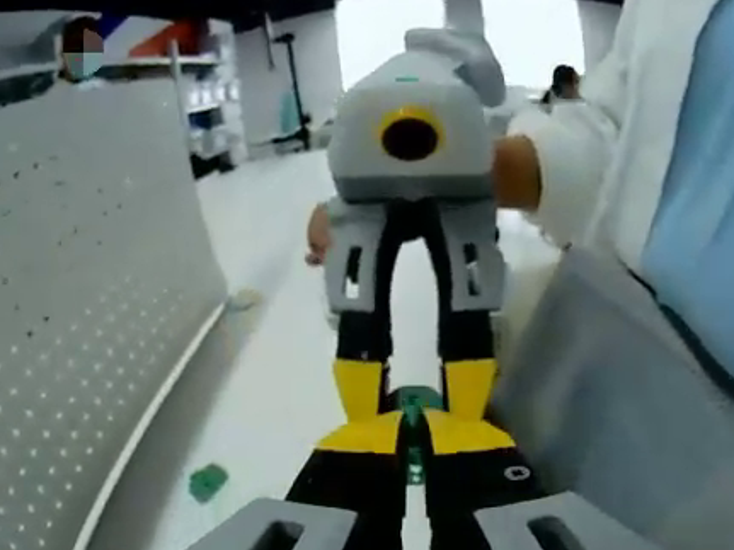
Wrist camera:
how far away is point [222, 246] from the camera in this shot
Looks like 0.815 meters.

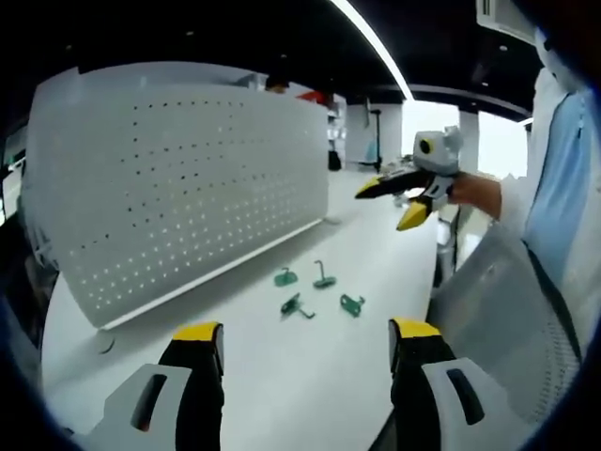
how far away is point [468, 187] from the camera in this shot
Looks like 0.251 meters.

